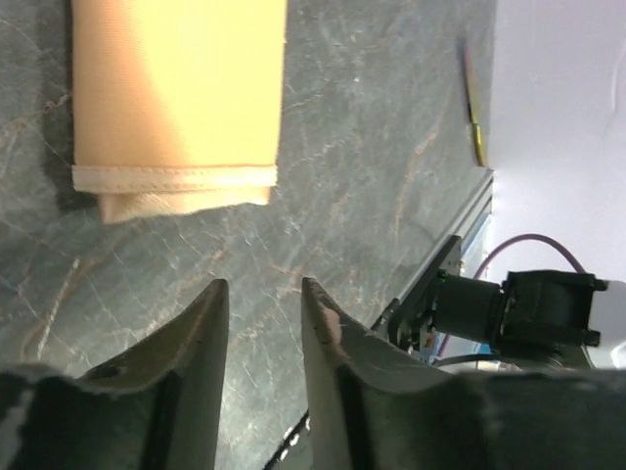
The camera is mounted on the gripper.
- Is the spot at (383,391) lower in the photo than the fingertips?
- Yes
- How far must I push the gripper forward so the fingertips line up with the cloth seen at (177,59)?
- 1.5 inches
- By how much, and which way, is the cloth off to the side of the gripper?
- Left: 1.0 inches
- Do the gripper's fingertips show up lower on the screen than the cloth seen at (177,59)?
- Yes
